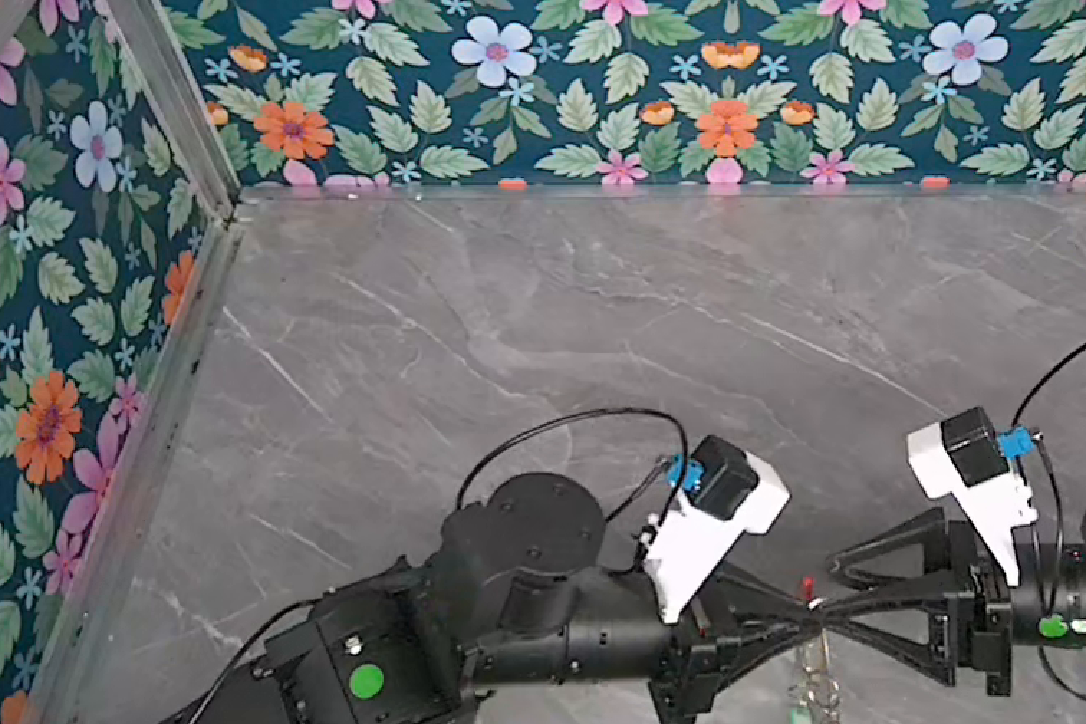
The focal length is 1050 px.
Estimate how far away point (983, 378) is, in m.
1.084
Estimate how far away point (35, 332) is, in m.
0.938
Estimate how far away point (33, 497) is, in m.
0.936
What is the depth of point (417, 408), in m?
1.052
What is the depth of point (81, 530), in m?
1.003
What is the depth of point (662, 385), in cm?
106.7
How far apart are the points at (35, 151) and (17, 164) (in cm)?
3.1
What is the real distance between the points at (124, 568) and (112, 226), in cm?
34.0
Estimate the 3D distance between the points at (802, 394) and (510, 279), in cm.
34.1
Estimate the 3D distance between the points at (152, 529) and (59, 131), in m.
0.377
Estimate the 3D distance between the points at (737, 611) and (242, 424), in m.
0.662
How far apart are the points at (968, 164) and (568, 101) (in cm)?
47.7
